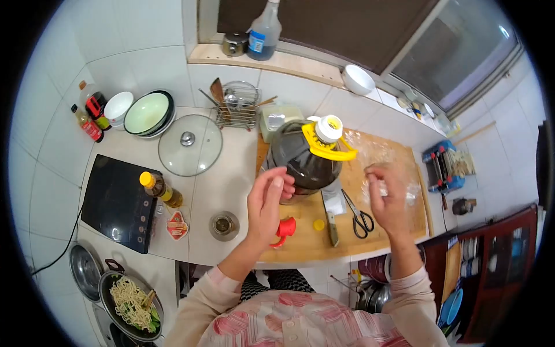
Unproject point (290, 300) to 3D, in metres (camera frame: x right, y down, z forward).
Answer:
(0.020, 0.251, 0.261)

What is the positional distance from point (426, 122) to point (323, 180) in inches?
31.70

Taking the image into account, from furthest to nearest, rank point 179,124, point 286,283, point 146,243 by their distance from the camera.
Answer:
1. point 179,124
2. point 286,283
3. point 146,243

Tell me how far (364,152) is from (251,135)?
525 millimetres

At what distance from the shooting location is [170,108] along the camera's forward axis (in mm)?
532

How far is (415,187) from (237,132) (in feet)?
3.240

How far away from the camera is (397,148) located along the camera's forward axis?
85.6cm

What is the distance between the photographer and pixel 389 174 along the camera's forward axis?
0.253m

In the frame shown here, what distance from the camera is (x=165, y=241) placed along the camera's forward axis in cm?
48.4

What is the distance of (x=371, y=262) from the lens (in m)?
1.002

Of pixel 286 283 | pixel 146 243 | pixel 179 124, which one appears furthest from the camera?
pixel 179 124

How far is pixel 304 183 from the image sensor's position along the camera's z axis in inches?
13.76

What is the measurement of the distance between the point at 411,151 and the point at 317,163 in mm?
944

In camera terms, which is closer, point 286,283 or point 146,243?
point 146,243

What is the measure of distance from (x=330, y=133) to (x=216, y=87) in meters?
0.389

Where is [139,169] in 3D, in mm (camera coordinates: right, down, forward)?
(-477, 12, 463)

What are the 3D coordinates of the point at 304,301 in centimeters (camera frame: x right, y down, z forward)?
(4.4, 24.9, 25.3)

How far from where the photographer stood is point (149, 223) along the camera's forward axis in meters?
0.424

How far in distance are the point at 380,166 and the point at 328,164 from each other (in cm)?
11.6

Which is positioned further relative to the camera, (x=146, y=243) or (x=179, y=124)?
(x=179, y=124)

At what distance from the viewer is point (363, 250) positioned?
0.585 meters

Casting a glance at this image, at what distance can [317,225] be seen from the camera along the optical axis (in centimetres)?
59.1
